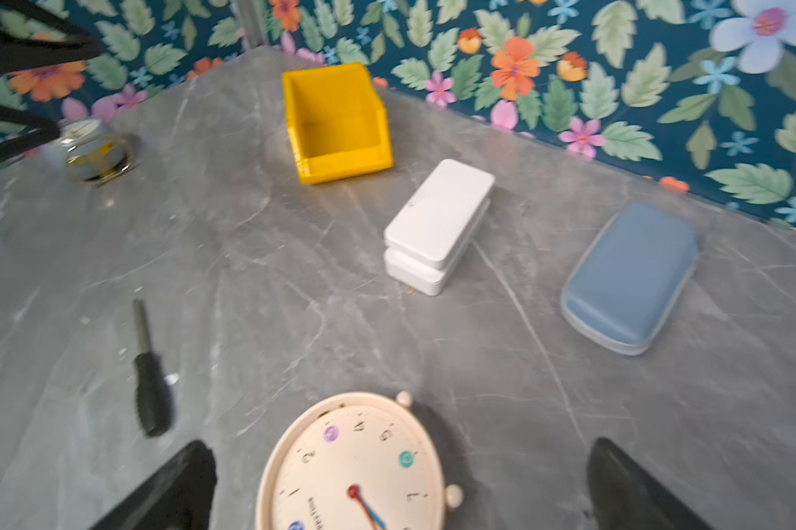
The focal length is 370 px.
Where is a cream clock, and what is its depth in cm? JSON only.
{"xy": [354, 497], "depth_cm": 25.5}
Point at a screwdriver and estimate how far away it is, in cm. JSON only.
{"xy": [153, 390], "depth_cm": 32.3}
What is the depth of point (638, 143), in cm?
51.0
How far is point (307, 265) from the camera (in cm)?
42.2
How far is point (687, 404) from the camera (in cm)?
31.6
